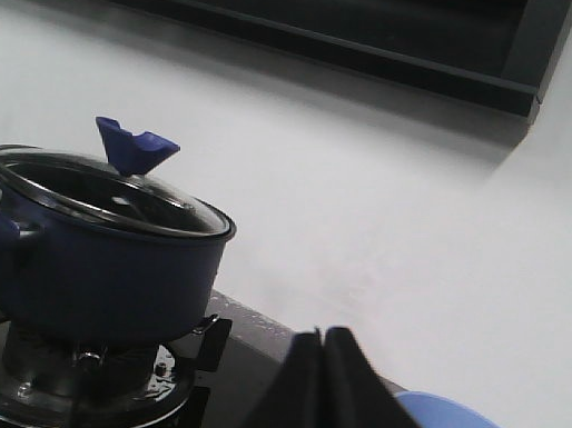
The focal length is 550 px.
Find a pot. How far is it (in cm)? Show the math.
Position in the image: (106, 256)
Opposite edges: (54, 336), (130, 133)
Size in pixels = sqrt((130 - 54)^2 + (336 - 133)^2) = 217 px
True size ≈ 14.2 cm
Depth = focal length * true size / size in pixels = 550 * 14.2 / 217 = 36.0 cm
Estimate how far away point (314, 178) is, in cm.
62.7
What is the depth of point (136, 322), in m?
0.354
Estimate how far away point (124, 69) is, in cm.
73.1
